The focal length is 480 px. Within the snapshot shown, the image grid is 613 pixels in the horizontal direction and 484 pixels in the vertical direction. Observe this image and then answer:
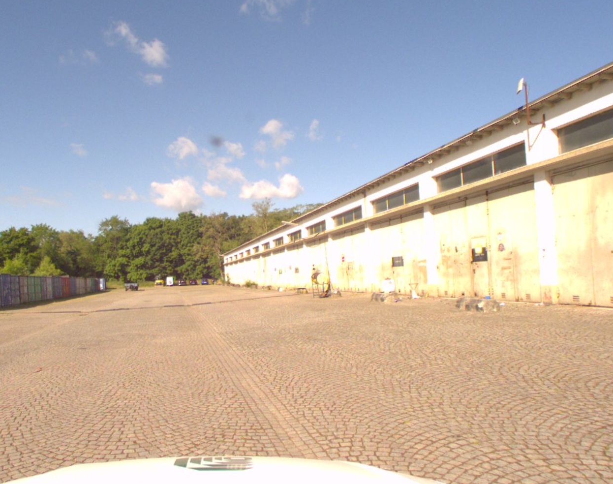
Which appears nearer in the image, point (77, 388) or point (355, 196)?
point (77, 388)

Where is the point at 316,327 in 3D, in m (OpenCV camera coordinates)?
(0.14, 2.26, 12.79)

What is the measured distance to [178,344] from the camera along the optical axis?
10.6 meters

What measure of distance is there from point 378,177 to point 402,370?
18.0 meters

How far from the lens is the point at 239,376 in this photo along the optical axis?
7143 millimetres

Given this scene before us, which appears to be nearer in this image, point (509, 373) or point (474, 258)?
point (509, 373)

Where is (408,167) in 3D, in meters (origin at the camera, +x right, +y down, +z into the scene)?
(3.97, -3.03, 21.83)

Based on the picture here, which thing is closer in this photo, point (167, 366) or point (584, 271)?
point (167, 366)

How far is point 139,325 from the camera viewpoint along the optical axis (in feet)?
50.7

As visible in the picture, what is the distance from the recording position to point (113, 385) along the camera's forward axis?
20.7 ft

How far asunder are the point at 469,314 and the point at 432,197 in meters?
7.20

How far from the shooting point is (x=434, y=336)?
10166mm

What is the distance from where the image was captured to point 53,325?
18036mm

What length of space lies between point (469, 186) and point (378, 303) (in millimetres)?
5250

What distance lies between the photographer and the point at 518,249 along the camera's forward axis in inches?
646

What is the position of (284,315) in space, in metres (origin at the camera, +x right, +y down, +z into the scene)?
(-0.96, 2.63, 17.44)

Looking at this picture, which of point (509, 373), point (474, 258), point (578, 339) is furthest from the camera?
point (474, 258)

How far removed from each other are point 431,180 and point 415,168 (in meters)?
1.35

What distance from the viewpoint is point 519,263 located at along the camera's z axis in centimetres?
1640

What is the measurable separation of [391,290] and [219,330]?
8383mm

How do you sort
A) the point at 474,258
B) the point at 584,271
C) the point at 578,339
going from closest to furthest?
the point at 578,339, the point at 584,271, the point at 474,258

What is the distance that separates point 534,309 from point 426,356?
290 inches

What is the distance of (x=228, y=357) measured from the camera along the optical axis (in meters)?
8.82
